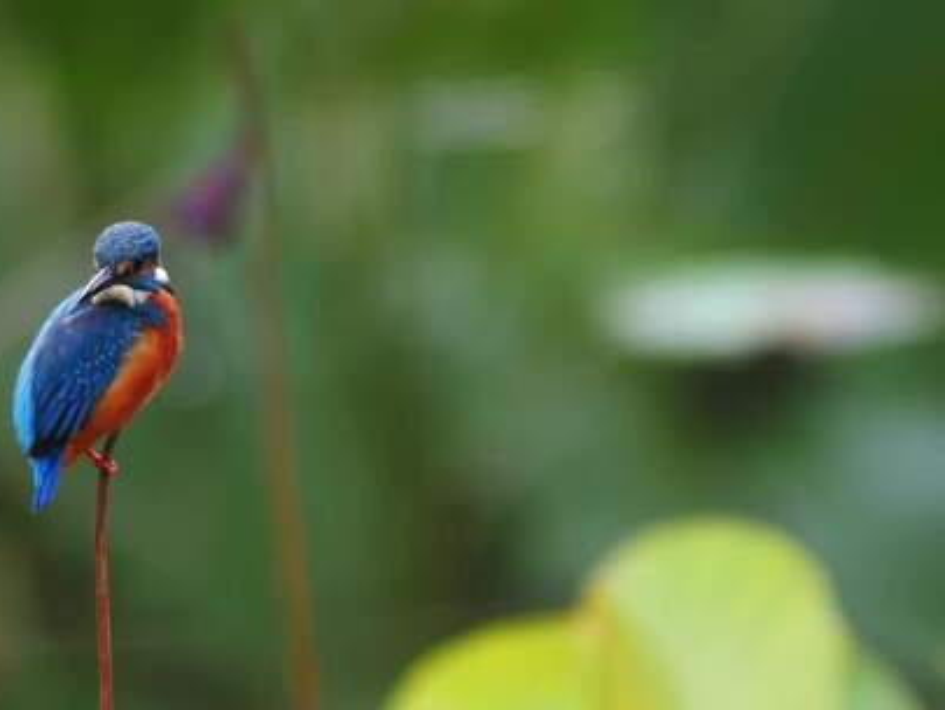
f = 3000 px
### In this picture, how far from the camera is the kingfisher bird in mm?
1064 millimeters.

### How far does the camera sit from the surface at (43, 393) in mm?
1064 millimeters.

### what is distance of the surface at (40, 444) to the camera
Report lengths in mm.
1051 millimeters.

